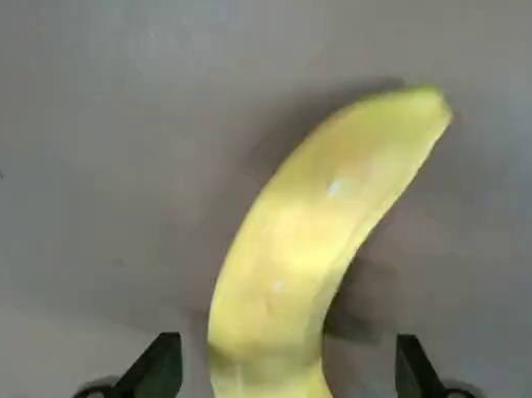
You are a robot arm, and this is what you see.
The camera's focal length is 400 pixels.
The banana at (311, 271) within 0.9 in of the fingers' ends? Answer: No
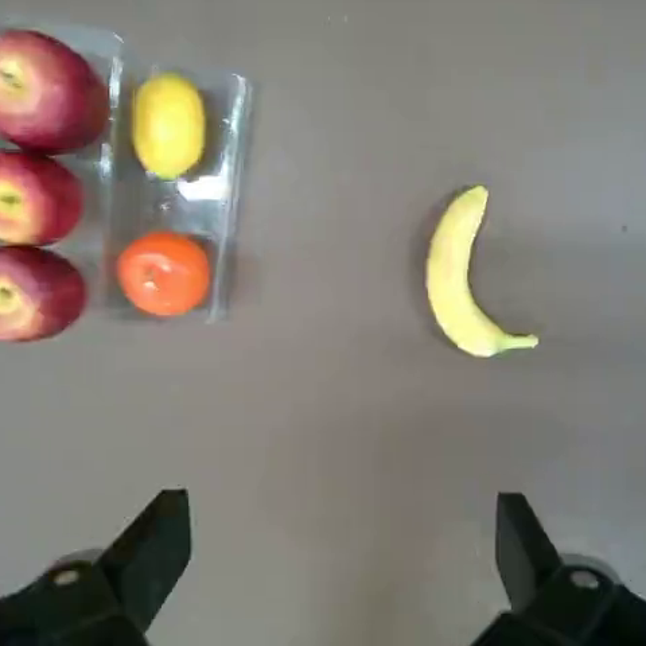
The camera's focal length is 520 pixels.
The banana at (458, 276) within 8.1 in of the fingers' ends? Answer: No
